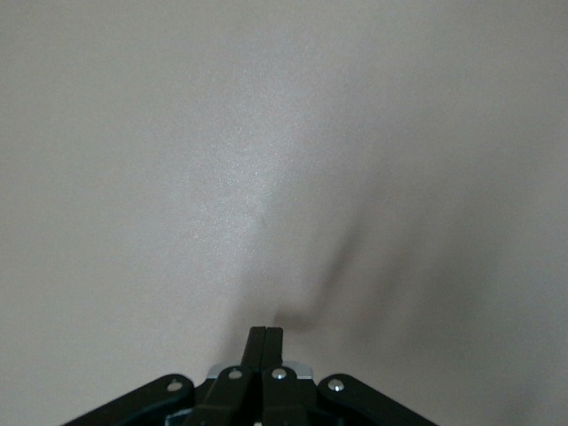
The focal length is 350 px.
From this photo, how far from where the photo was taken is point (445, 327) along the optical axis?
0.568 ft

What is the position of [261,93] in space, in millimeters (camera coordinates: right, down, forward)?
(-13, -62, 173)

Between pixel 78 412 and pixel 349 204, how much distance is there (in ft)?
0.614

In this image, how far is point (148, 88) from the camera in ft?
0.581

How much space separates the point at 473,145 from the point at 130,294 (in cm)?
19.2

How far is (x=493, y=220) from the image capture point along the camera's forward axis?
0.554 feet

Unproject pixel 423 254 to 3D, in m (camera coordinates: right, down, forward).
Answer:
(0.069, 0.019, 0.172)

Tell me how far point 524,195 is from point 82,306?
236mm

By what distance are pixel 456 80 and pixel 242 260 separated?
5.46 inches

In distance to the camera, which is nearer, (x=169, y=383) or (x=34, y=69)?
(x=169, y=383)

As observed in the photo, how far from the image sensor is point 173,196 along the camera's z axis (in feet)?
0.588

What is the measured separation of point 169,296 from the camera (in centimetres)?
18.2

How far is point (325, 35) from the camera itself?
170mm

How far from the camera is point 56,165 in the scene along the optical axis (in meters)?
0.183

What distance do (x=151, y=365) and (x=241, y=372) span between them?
9.3cm

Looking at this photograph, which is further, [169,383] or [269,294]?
[269,294]

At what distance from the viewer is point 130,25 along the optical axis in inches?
6.94

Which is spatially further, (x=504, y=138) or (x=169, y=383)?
(x=504, y=138)

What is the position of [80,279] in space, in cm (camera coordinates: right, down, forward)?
(-11.2, 3.4, 18.5)

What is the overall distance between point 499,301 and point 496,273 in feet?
0.046

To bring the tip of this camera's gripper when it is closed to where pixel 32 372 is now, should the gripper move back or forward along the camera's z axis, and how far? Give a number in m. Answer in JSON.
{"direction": "forward", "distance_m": 0.026}

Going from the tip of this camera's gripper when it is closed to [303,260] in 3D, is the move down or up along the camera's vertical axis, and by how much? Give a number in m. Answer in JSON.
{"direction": "up", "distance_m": 0.040}

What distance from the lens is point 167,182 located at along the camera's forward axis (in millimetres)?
179

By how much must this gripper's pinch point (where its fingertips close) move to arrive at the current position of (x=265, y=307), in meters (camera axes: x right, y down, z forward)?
(-0.001, -0.015, 0.015)

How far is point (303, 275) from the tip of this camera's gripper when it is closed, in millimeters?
39
